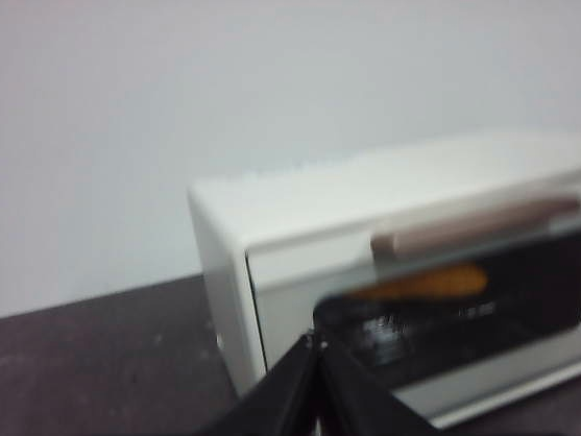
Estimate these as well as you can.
sideways offset of the beige handle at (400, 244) from fingertips (centimetres; positive means right): 4.5
